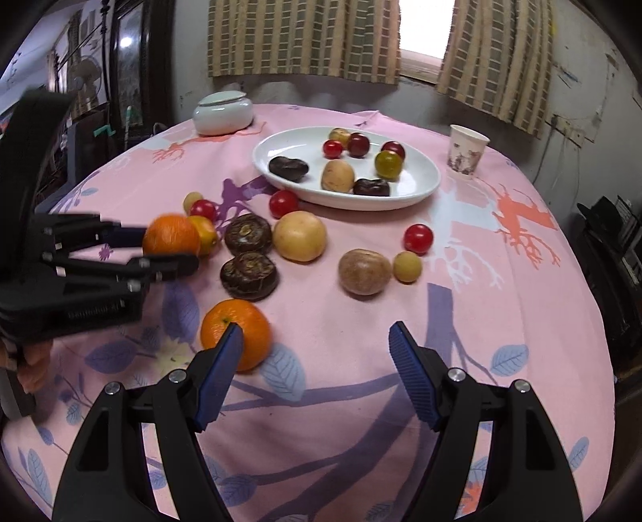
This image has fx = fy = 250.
In 'the paper cup is ___ the camera than the pale yellow fruit @ <299, 236>', which phrase, closer to or farther from, would make the sentence right? farther from
Suppose someone rolled the paper cup directly at the pale yellow fruit @ <299, 236>. Would it head toward the left or right of the photo? left
Sorting items by how far they are from the camera, closest first, does the paper cup come after the pale yellow fruit @ <299, 236>? yes
Once the picture is rotated 180 degrees, which would have the smaller top-origin y pixel value, the red cherry tomato @ <417, 238> or the paper cup? the red cherry tomato
If a wiper moved leftward across the whole photo, which would it pass later, the paper cup or the white jar? the white jar
Going straight to the white jar from the red cherry tomato @ <417, 238>, does the wrist move toward the image's right or left side? left
